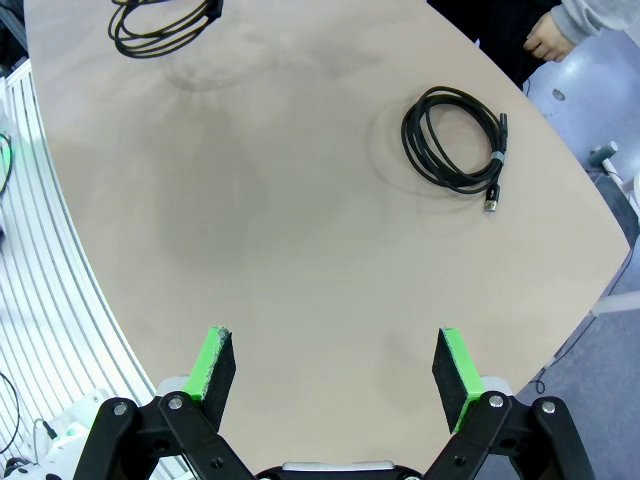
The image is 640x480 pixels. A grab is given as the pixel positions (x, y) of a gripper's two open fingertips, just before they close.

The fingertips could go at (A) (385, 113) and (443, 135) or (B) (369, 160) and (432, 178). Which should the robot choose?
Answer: A

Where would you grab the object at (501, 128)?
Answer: [[404, 103], [434, 124]]

